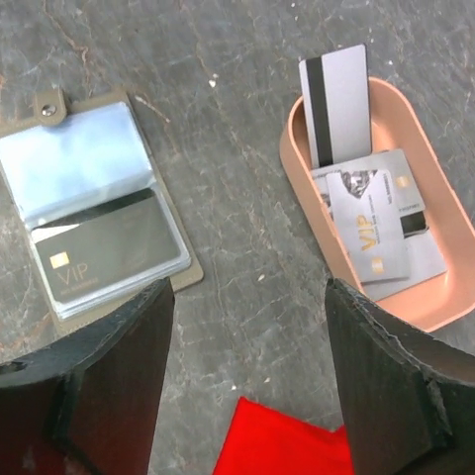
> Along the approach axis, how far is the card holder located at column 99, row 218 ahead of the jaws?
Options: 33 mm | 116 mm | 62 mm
116 mm
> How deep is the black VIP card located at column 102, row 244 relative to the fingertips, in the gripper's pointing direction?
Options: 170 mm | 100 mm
100 mm
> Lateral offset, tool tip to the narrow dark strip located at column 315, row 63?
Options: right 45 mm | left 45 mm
right 45 mm
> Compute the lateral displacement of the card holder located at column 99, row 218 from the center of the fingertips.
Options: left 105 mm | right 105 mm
left 105 mm
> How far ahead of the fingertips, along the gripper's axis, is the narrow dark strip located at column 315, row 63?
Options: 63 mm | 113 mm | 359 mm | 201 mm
201 mm
